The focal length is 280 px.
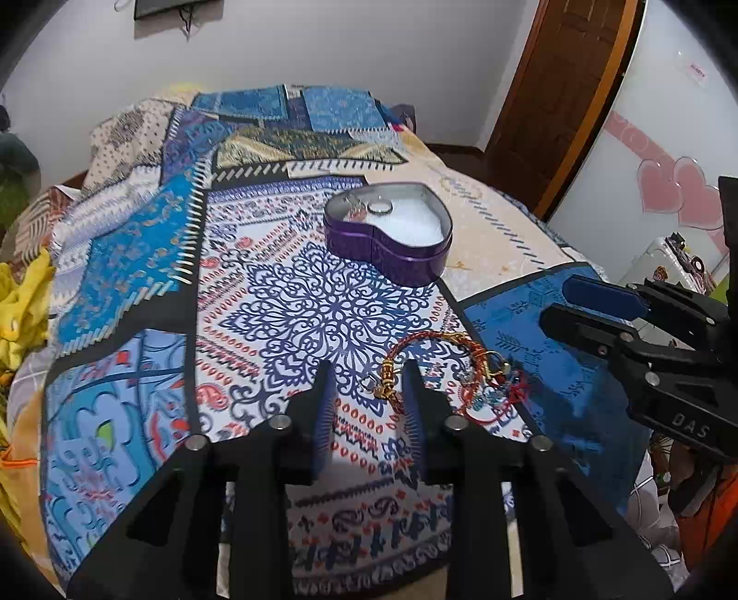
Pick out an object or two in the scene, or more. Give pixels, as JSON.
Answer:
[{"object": "silver ring", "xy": [381, 208]}]

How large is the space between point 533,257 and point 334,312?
0.185 metres

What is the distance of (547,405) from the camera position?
5.58 inches

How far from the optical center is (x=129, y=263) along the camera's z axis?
0.532 ft

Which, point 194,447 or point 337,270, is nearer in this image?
point 194,447

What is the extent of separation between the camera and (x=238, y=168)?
0.854 ft

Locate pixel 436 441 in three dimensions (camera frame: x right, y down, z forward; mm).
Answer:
(19, 41, 73)

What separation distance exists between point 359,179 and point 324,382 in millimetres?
253

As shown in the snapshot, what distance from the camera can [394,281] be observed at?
0.662 ft

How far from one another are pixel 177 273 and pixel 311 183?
16.7cm

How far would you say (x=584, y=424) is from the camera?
12.8 centimetres

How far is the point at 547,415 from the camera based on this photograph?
0.137 metres

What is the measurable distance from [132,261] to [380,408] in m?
0.211

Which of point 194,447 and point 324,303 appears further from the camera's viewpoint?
point 324,303

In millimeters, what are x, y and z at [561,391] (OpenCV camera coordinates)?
(125, 61, 147)

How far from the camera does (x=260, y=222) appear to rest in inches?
9.11

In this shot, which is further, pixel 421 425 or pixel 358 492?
pixel 358 492

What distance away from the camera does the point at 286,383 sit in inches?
5.08
